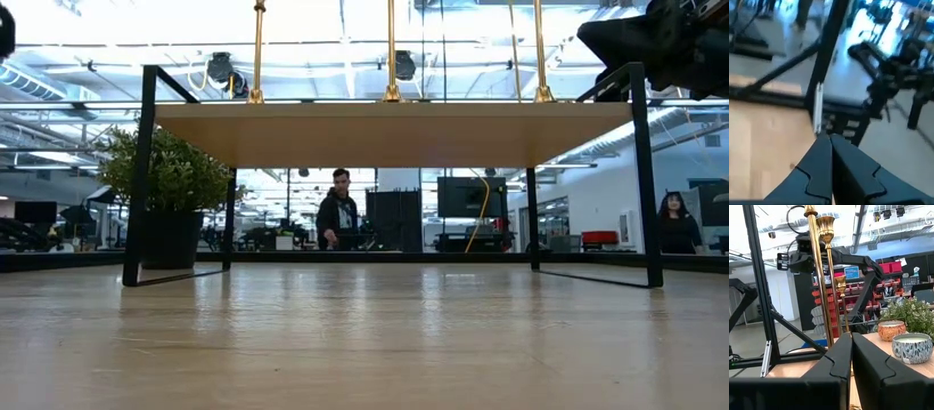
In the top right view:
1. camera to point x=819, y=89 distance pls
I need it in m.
0.810
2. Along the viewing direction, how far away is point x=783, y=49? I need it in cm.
110.6
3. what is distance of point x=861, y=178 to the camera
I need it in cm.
6.9
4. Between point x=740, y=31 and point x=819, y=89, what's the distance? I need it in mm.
514
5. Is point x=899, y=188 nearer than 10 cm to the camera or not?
Yes
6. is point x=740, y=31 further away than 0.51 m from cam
Yes
